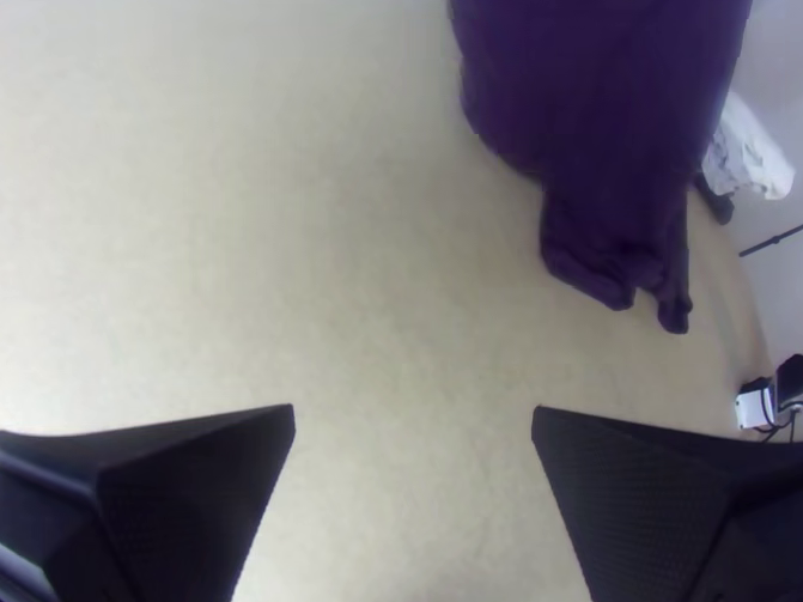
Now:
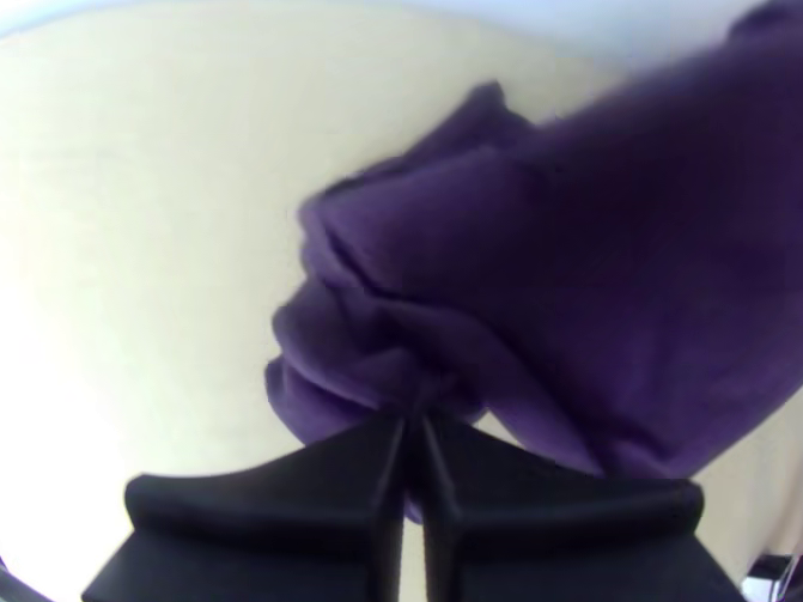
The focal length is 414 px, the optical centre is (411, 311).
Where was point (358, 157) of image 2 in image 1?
[414, 50]
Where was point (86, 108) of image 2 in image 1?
[233, 4]
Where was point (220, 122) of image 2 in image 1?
[332, 23]
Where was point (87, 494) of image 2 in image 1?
[265, 194]
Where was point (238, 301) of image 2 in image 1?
[368, 99]
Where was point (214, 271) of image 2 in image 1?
[350, 84]
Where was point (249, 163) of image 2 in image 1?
[356, 43]
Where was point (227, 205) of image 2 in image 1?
[350, 58]
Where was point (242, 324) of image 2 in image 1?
[372, 110]
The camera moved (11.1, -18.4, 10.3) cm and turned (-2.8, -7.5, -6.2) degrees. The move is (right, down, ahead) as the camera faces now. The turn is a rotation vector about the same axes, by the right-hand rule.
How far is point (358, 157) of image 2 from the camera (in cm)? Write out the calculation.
Same point in image 1: (414, 50)
Lens distortion: too large to triangulate
Estimated depth: about 23.7 cm
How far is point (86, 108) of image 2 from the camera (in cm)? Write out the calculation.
Same point in image 1: (233, 4)
Lens distortion: too large to triangulate
Estimated depth: about 17.7 cm
